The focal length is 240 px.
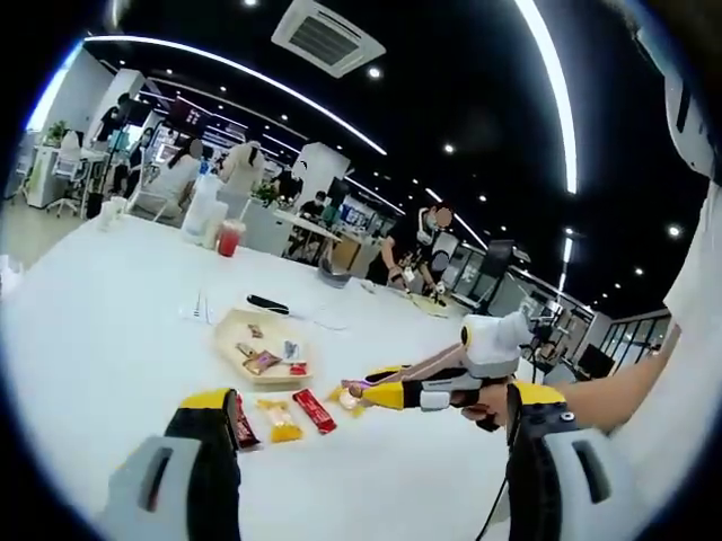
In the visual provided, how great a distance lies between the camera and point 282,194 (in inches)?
150.11

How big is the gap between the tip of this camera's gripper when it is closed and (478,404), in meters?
0.21

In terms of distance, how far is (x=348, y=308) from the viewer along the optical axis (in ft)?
2.92

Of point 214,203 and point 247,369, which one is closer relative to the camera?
point 247,369

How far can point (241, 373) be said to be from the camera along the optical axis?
0.33 meters

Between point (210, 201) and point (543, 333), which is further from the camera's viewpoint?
point (543, 333)

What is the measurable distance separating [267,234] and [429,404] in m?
2.87

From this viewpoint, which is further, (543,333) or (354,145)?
(354,145)

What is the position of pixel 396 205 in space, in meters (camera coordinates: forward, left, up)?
(5.543, -0.684, 1.738)

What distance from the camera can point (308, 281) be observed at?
970 millimetres

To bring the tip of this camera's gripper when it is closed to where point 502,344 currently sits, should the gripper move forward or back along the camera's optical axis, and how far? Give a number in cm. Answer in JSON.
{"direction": "forward", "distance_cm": 10.2}

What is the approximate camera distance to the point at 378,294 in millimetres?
1324

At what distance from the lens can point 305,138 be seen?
5.15 metres

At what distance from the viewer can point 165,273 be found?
1.458 feet

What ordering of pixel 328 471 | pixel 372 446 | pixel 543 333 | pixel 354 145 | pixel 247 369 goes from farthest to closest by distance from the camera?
pixel 354 145 → pixel 543 333 → pixel 247 369 → pixel 372 446 → pixel 328 471

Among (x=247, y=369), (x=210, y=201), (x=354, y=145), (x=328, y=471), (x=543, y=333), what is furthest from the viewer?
(x=354, y=145)

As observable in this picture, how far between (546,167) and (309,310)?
3487mm

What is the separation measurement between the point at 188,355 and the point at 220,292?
0.888 ft

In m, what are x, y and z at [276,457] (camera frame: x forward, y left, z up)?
(0.226, 0.118, -0.231)

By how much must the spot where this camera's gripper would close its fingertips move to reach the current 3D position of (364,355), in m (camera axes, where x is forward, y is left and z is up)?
(0.485, 0.006, -0.156)

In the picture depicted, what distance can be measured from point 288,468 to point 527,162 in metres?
3.80

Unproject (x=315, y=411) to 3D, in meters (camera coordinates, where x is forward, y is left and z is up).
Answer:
(0.329, 0.084, -0.213)

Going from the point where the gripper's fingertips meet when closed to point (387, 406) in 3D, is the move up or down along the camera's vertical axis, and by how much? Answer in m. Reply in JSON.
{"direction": "down", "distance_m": 0.095}

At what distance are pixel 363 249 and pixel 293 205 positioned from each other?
1.70 meters

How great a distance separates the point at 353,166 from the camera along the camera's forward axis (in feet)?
17.83

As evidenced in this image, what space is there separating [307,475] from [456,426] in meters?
0.37

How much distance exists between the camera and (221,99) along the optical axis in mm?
3616
